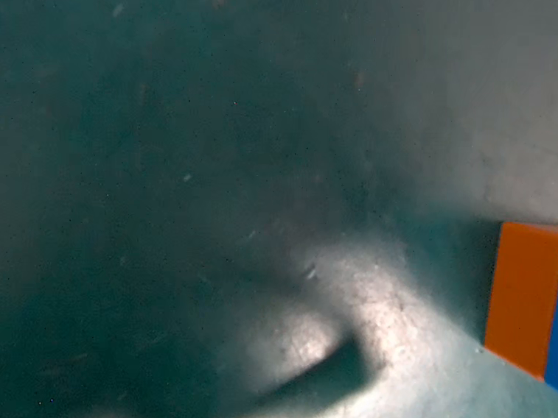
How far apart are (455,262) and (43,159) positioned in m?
0.090

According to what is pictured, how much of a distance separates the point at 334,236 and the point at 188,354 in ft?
0.124

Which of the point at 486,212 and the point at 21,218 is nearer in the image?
the point at 21,218

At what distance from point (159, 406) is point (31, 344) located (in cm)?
2.7

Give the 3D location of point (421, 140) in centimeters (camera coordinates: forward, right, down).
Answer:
(10.9, 3.2, -1.4)

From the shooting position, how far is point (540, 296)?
0.352 ft

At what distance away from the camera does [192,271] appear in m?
0.098

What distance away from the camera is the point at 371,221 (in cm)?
10.8

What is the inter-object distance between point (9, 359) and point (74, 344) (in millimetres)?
11

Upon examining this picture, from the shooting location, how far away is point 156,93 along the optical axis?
0.092 m

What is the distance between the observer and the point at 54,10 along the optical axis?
0.085 m

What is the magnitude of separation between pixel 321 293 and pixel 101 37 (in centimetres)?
6.3

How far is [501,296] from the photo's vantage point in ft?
0.386

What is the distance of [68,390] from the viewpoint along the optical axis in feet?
0.306

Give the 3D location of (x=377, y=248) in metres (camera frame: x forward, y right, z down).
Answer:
(0.110, 0.022, 0.008)

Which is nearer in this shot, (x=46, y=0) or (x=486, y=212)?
(x=46, y=0)

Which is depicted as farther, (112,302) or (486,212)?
(486,212)

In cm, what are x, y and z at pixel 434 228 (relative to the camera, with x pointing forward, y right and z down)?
(11.3, 3.6, 0.4)

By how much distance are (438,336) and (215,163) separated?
0.067 metres

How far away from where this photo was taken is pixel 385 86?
10.5 centimetres

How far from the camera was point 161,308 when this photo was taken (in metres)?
0.097
